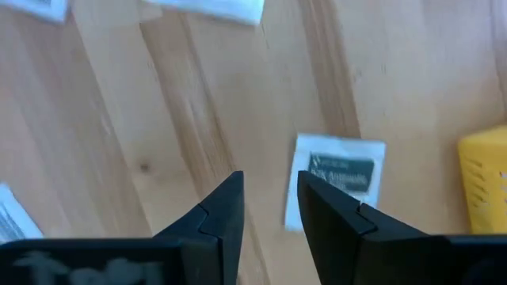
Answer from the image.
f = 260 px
Prompt: Is the plain white packet located at (x=319, y=147) positioned to the left or right of the gripper in this frame?
Response: right

Prompt: Give the straight-line distance between the yellow bin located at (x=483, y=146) and the tool tip.
Response: about 10.6 cm

Prompt: How far must the end effector move forward until its tips are level with the plain white packet located at (x=319, y=147)?
Response: about 3.8 cm

